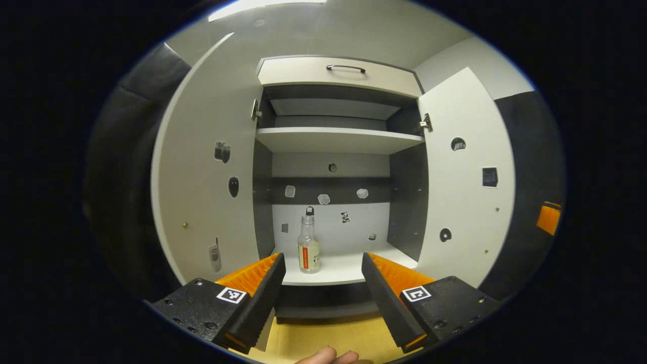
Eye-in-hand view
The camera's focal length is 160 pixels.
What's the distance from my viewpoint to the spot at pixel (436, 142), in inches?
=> 13.1 in
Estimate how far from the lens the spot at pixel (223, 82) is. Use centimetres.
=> 16.3 cm
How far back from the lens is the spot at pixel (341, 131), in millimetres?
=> 383 mm
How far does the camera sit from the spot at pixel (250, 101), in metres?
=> 0.291 m
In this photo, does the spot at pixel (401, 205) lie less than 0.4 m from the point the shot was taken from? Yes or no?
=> No
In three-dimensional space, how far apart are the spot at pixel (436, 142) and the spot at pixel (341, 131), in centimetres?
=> 25.5 cm
